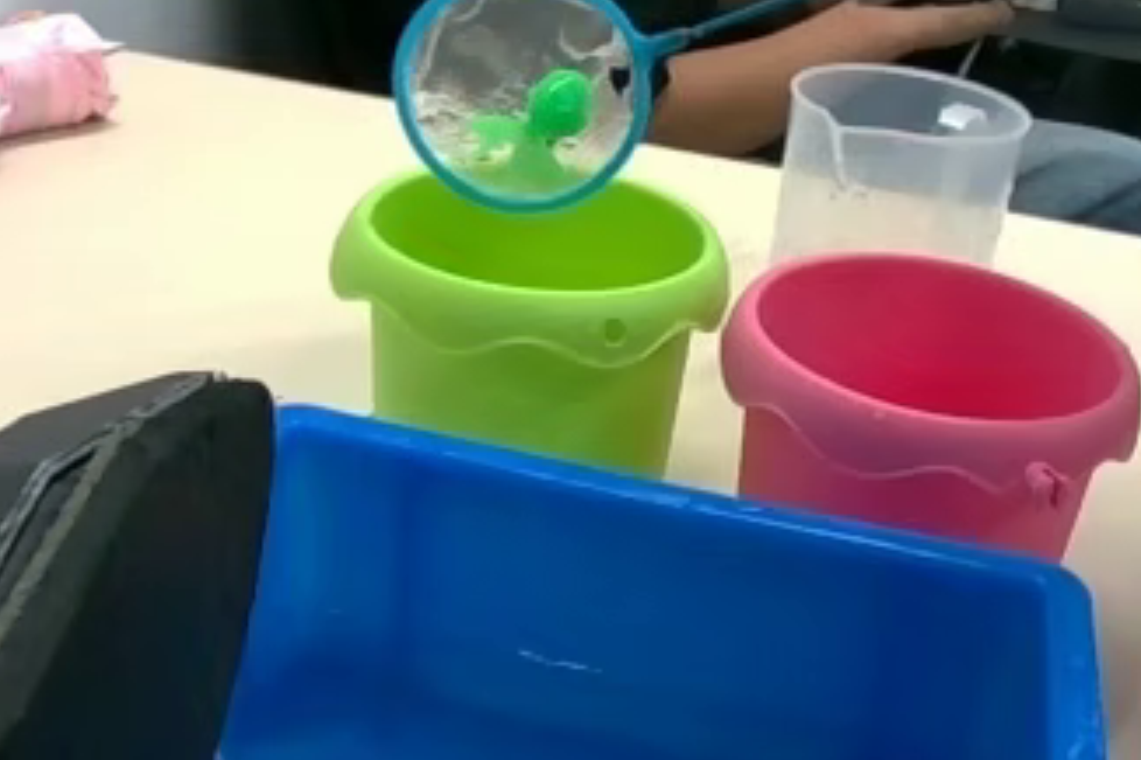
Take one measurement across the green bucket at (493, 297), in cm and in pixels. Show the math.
Real size ≈ 10.1 cm
Edges: (334, 264), (687, 339)
Apparent size = sqrt((687 - 334)^2 + (339 - 264)^2) = 361 px
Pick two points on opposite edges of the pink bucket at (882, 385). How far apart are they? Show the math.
Real size ≈ 11.0 cm
Edges: (723, 353), (1134, 437)
Apparent size = sqrt((1134 - 723)^2 + (437 - 353)^2) = 419 px
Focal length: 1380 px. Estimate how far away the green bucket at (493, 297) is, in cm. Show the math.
Depth = focal length * real size / apparent size = 1380 * 10.1 / 361 = 38.6 cm
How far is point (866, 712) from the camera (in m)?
0.318
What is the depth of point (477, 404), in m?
0.391
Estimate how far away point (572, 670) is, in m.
0.333
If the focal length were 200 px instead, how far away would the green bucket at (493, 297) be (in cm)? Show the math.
Depth = focal length * real size / apparent size = 200 * 10.1 / 361 = 5.6 cm
